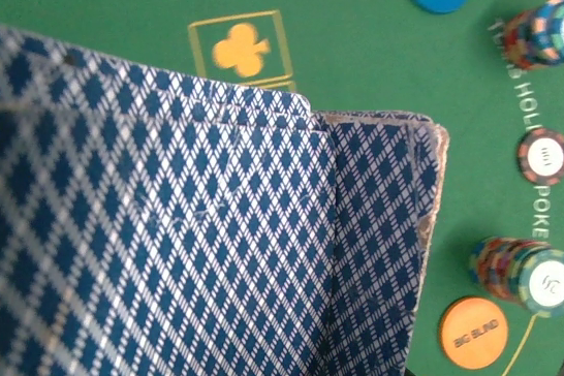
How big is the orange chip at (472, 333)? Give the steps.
Actual size ≈ 4.8 cm
Edge pixels: (457, 363), (489, 301)
Apparent size = √((489 − 457)² + (363 − 301)²) = 70 px
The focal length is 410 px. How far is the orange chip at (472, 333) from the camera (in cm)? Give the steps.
Distance from the camera = focal length × actual size ÷ apparent size = 410 × 4.8 ÷ 70 = 28.1 cm
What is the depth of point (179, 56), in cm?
24.8
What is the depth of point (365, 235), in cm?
6.7
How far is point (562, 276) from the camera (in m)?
0.232
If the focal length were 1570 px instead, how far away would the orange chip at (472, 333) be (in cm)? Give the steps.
Distance from the camera = focal length × actual size ÷ apparent size = 1570 × 4.8 ÷ 70 = 107.7 cm
